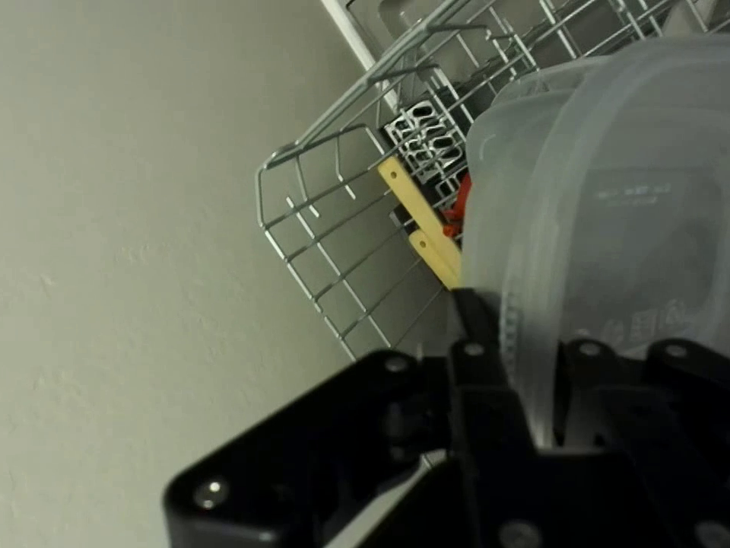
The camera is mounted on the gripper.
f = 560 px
### Quick one: depth of the surface at (56, 303) in centimetres?
46 cm

### How distant is the surface at (226, 208) from the surface at (93, 115) in centimetres?
16 cm

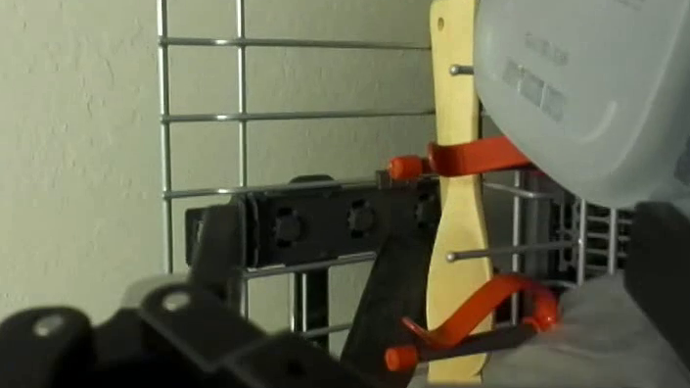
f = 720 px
### Quick one: depth of the surface at (20, 3) in centimetres?
44 cm

### How distant is the surface at (642, 281) from the surface at (498, 169) in centimetres?
17 cm

